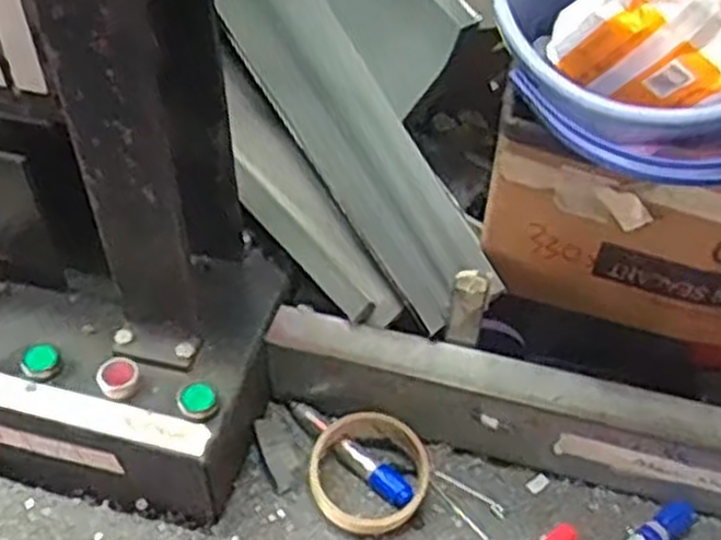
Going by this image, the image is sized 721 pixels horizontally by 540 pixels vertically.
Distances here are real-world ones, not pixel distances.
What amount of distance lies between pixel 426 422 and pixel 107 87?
354 mm

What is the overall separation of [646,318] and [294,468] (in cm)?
29.0

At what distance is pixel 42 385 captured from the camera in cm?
61.7

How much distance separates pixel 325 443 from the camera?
65.0 centimetres

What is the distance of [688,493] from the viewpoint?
0.646m

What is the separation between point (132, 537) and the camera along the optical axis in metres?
0.625

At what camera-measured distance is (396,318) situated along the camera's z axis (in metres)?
0.671

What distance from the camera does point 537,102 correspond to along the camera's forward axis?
525 millimetres

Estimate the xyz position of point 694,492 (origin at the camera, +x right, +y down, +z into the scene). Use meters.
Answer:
(0.246, 0.165, 0.644)

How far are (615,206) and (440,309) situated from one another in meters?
0.144

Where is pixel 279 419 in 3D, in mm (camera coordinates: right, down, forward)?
(-65, 119, 686)

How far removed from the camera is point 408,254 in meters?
0.657

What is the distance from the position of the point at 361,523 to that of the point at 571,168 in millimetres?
288

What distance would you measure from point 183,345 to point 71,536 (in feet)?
0.529

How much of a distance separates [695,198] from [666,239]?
0.160ft

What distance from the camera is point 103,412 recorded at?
603 millimetres

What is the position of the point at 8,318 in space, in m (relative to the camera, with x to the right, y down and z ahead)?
(-0.269, 0.038, 0.658)

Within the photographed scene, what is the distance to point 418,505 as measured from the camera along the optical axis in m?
0.632
